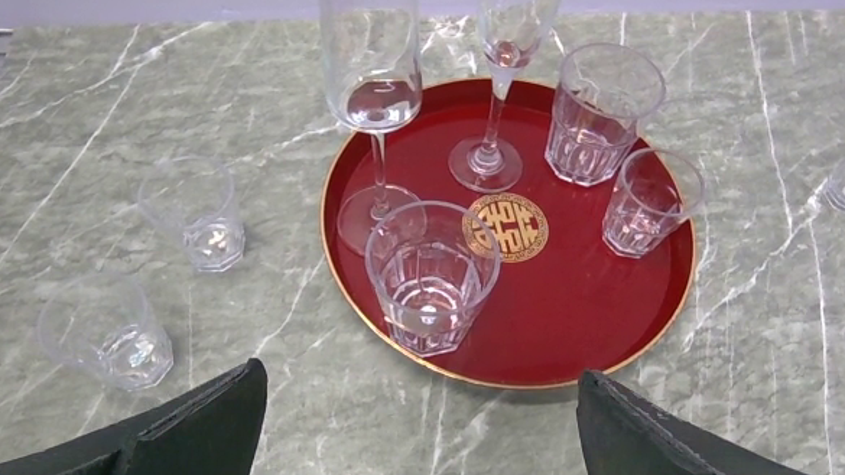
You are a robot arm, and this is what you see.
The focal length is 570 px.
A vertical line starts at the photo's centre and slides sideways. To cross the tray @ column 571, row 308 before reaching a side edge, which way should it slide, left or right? right
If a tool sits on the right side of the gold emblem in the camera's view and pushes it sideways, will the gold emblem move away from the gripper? no
